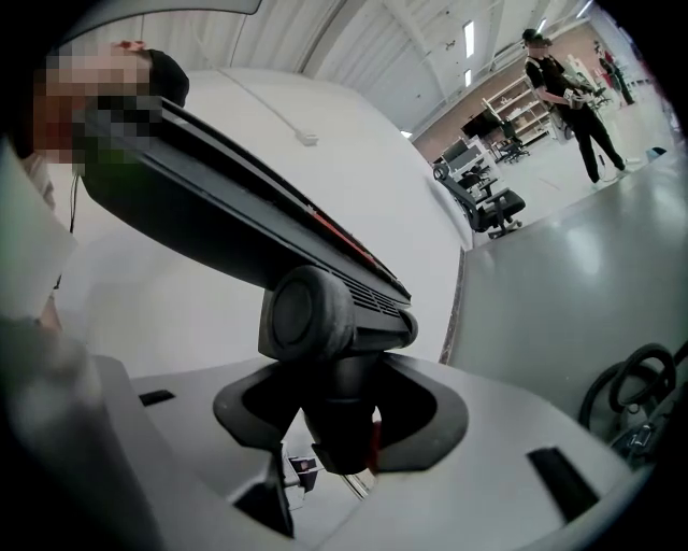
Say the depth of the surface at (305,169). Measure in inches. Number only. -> 23.8
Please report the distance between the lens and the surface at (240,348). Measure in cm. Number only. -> 32.7
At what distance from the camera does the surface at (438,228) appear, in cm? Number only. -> 113.3
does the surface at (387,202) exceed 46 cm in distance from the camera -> yes
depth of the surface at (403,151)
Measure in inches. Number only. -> 55.8
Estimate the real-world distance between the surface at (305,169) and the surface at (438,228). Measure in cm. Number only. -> 103.7
